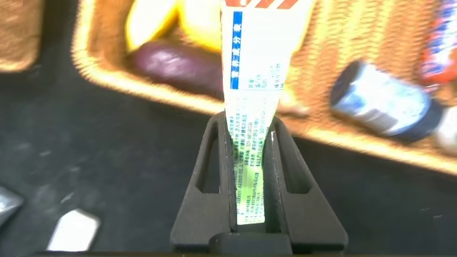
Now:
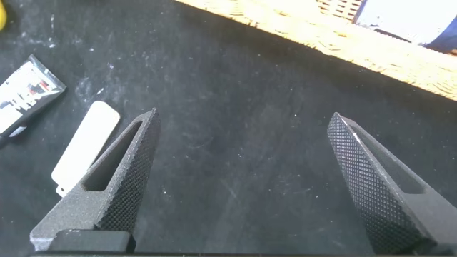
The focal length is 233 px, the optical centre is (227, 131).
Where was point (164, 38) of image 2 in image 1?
[132, 132]
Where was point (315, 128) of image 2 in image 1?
hidden
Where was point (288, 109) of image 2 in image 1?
hidden
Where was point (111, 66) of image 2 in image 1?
[74, 169]
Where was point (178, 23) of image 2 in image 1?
[144, 113]
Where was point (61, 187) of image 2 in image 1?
out of view
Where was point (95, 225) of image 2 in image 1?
on the gripper
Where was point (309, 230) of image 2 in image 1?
out of view
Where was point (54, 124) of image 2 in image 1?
[15, 244]
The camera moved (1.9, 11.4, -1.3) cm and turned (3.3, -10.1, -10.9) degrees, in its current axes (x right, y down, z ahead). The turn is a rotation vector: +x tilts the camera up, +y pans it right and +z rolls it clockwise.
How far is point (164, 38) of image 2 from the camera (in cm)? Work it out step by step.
Match in image 1: (132, 132)
Lens distortion: small
Corrected for the turn = (132, 132) rotated by (-3.3, 10.1, 10.9) degrees = (177, 132)
Disparity in y = 132 - 38 = 94 px
Pixels from centre = 132 - 131 = 1 px
Depth = (focal length · move down - pixels from centre · move ahead) / disparity = (233 · 11.4 - 1 · (-1.3)) / 94 = (2656.2 - (-1.3)) / 94 = 2657.5 / 94 = 28.3 cm
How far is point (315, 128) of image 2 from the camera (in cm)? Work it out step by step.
Match in image 1: hidden, so can't triangulate
Estimated depth ≈ 25.1 cm
